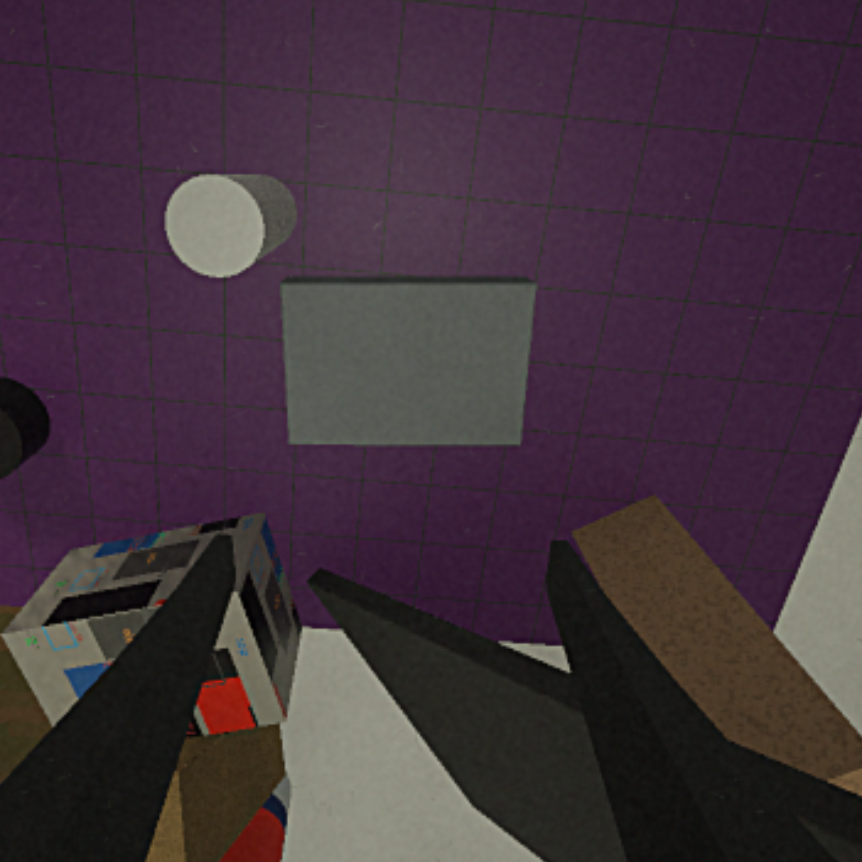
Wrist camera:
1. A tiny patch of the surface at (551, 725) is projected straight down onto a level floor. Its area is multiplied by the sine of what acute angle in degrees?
Around 40°.
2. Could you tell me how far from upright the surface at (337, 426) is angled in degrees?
Around 90°.
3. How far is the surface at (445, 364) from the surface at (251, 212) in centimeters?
Around 9.1 cm.
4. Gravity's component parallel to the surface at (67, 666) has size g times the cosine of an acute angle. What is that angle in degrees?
Around 90°.
